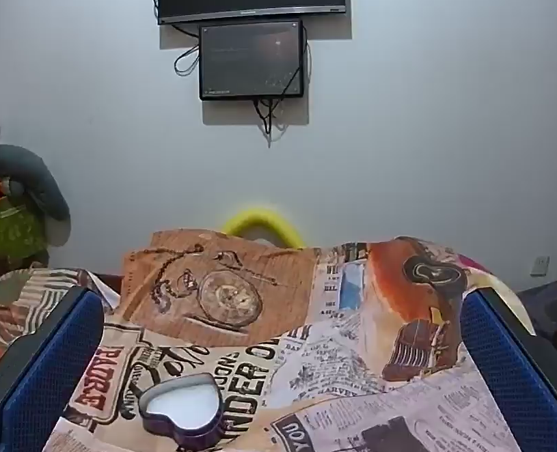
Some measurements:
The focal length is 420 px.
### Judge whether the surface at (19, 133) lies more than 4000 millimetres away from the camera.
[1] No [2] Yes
1

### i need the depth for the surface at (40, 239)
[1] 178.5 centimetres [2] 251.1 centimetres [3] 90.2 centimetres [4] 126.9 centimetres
1

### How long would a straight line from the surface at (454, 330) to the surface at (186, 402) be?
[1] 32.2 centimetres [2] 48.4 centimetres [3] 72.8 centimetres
2

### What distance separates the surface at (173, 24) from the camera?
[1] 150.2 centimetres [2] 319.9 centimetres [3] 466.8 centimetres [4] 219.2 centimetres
1

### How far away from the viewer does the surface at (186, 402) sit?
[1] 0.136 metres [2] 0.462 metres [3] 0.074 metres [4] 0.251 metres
2

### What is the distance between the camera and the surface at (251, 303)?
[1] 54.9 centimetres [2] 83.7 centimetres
2

